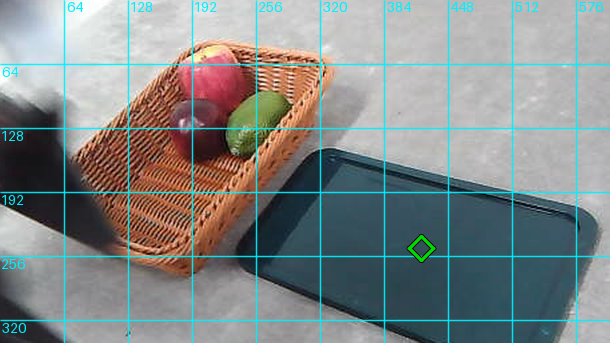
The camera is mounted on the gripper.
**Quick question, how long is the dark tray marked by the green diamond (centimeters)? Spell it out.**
Twenty-seven centimetres

